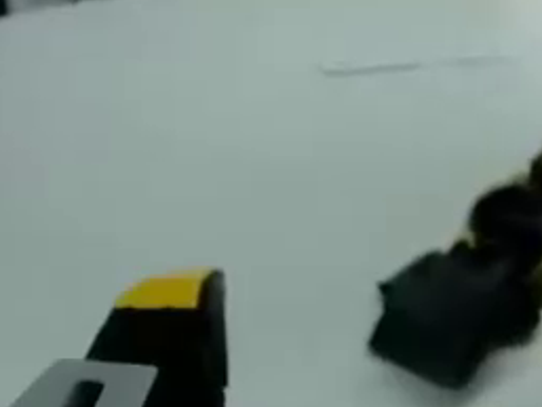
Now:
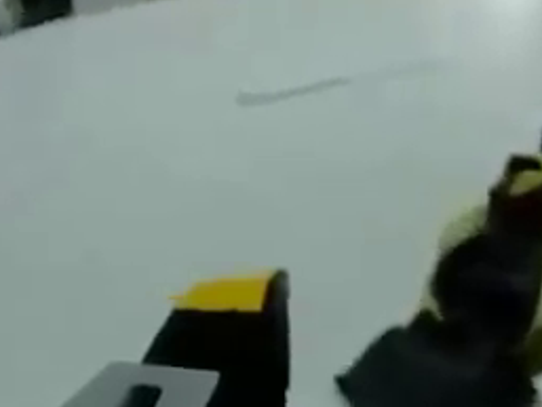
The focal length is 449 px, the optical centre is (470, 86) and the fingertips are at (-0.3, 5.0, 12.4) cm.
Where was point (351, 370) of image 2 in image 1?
[392, 278]
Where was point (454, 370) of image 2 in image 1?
[476, 283]
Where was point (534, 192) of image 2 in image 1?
out of view
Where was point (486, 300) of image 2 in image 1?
[512, 233]
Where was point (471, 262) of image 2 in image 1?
[506, 210]
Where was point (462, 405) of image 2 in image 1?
[478, 305]
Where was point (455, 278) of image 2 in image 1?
[490, 214]
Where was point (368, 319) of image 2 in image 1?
[411, 244]
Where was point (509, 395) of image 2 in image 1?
[519, 315]
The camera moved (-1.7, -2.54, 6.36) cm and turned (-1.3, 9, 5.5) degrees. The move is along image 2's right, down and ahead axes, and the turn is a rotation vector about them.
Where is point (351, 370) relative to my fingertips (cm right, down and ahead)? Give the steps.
In image 1: (392, 278)
Lens distortion: too large to triangulate
Depth ≈ 19.8 cm
Right of the camera ≈ -6.3 cm
Down from the camera ≈ 15.1 cm
Offset = (right, down, depth) − fingertips = (-6.3, 15.1, 19.8) − (-0.3, 5.0, 12.4) = (-6.0, 10.1, 7.4) cm
Between the fingers? no
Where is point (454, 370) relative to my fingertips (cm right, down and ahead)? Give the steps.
In image 1: (476, 283)
Lens distortion: too large to triangulate
Depth ≈ 17.6 cm
Right of the camera ≈ -0.7 cm
Down from the camera ≈ 13.0 cm
Offset = (right, down, depth) − fingertips = (-0.7, 13.0, 17.6) − (-0.3, 5.0, 12.4) = (-0.4, 8.0, 5.2) cm
Between the fingers? no
